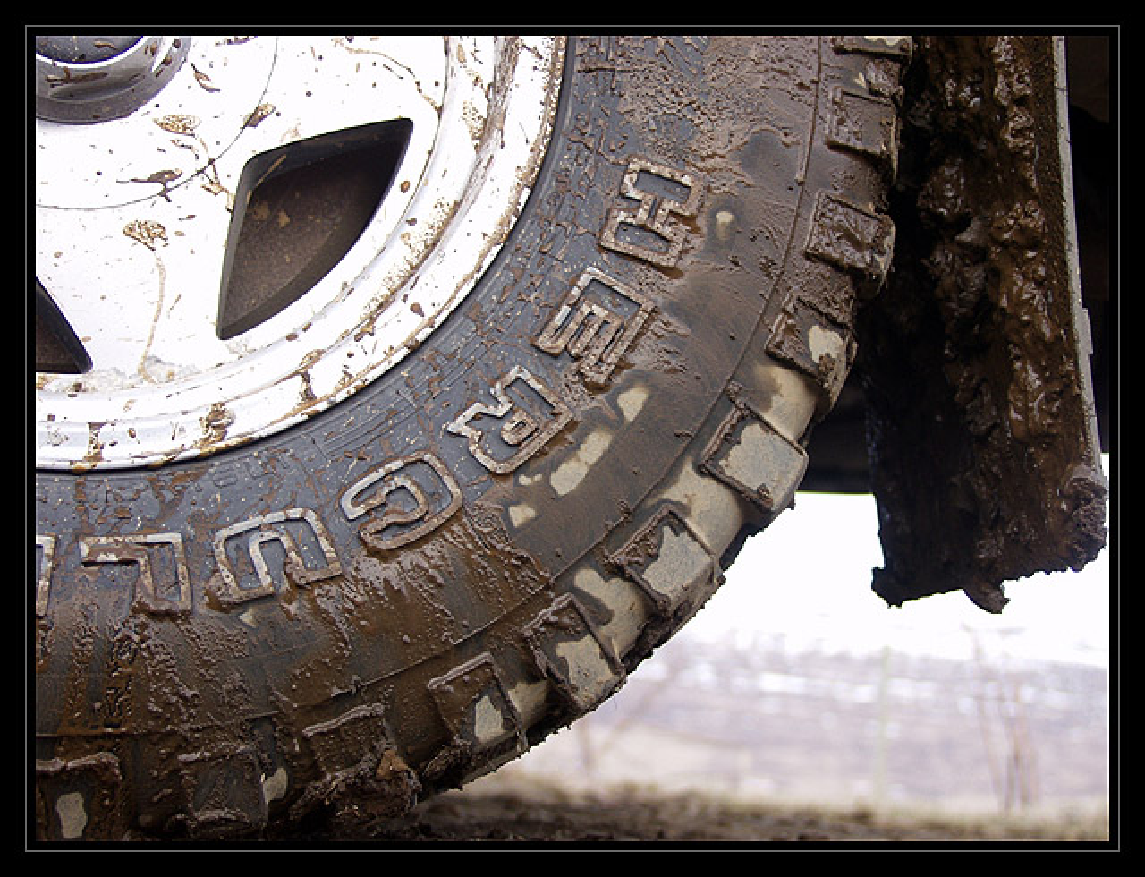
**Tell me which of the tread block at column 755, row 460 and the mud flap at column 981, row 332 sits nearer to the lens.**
The tread block.

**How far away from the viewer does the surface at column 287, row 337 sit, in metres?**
Roughly 0.833 metres.

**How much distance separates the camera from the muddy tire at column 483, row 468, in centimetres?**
Roughly 79.1 centimetres.

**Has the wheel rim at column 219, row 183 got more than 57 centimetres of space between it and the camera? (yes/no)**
Yes.

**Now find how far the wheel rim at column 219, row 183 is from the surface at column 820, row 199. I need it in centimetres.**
Roughly 29.8 centimetres.

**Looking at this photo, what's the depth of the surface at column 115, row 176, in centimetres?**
Roughly 85.8 centimetres.

